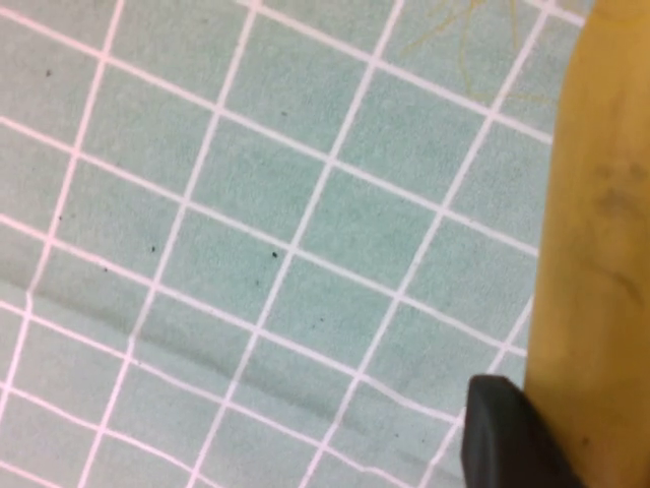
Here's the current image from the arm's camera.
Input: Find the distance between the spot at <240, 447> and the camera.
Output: Depth: 28.2 centimetres.
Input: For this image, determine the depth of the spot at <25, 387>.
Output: 28.8 centimetres, roughly.
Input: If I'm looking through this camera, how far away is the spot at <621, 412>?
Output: Maybe 9.0 centimetres.
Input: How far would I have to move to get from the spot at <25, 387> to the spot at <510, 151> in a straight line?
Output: Close to 23.7 centimetres.
